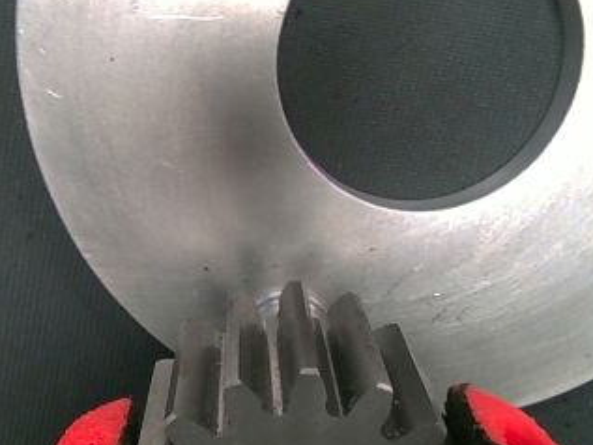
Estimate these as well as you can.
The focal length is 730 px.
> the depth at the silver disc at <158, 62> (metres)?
0.12 m
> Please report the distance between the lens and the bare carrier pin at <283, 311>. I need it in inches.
4 in
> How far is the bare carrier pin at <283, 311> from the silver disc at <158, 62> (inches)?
2 in
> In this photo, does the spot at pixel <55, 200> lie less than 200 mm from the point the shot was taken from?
Yep
